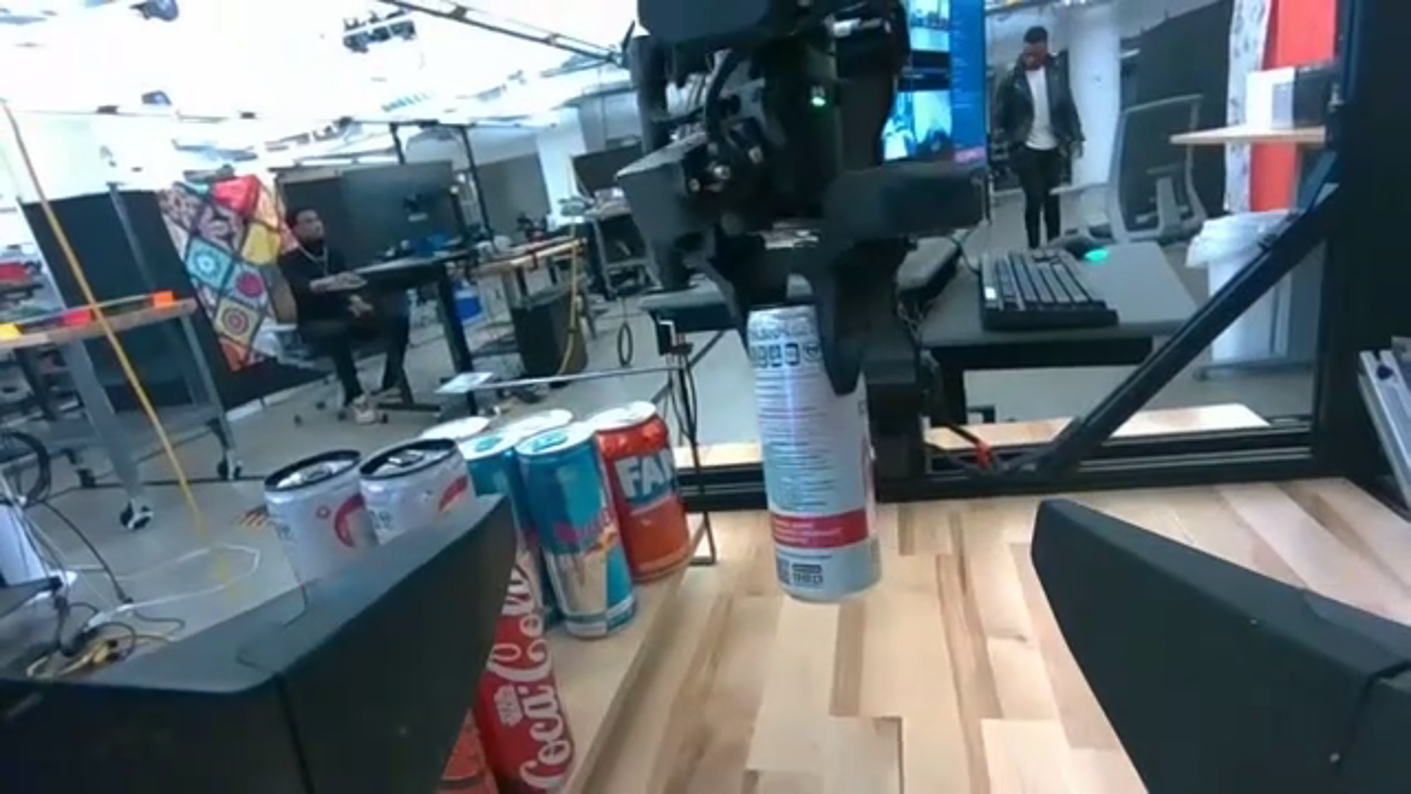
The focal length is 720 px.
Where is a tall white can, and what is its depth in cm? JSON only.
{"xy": [816, 442], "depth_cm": 35.8}
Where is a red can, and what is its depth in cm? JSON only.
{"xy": [633, 437], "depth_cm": 50.0}
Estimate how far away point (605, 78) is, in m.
5.146
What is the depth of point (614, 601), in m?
0.471
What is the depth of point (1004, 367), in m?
0.950
